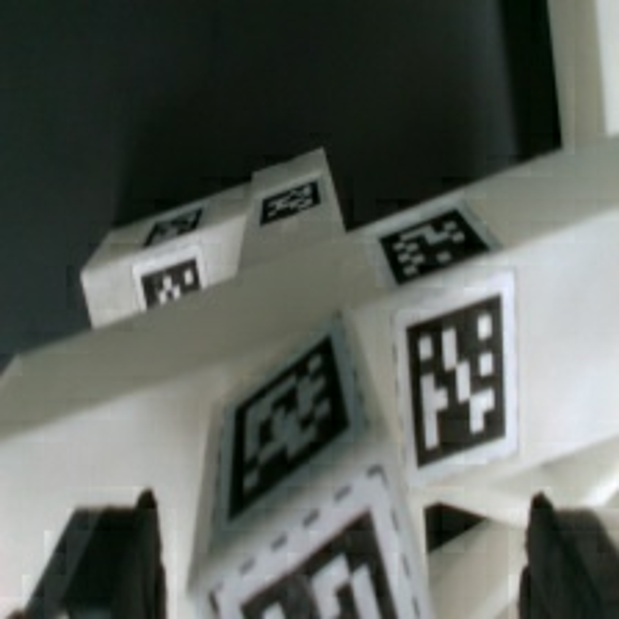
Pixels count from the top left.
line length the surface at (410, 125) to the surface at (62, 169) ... 14.3cm
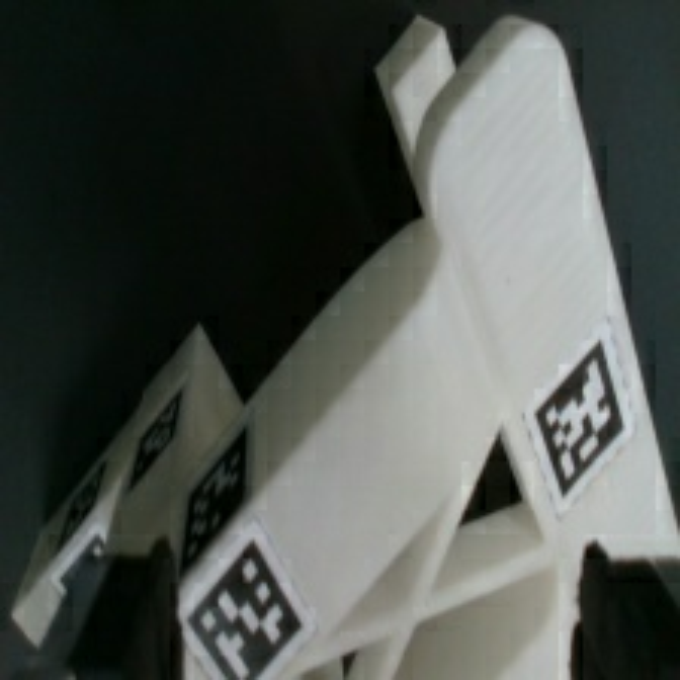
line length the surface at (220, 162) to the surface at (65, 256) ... 6.3cm
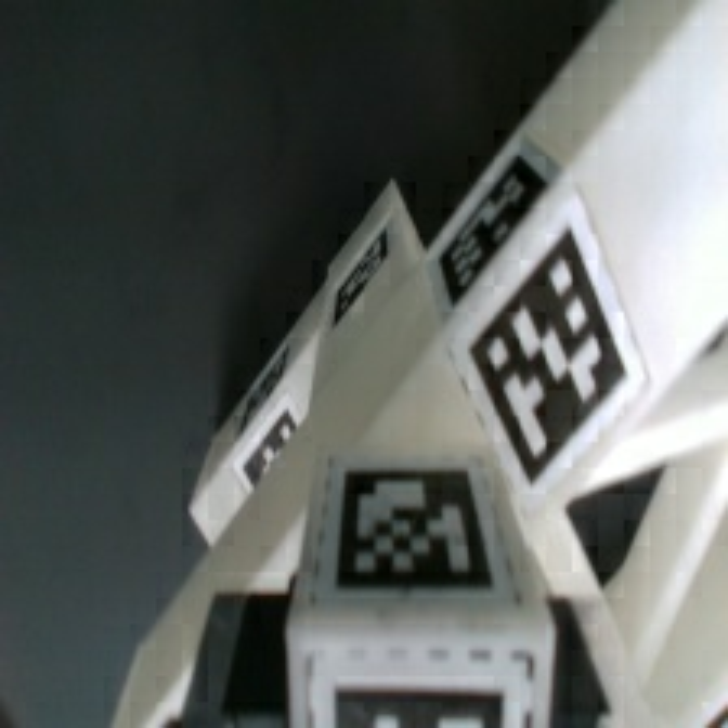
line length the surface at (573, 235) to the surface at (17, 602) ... 23.3cm
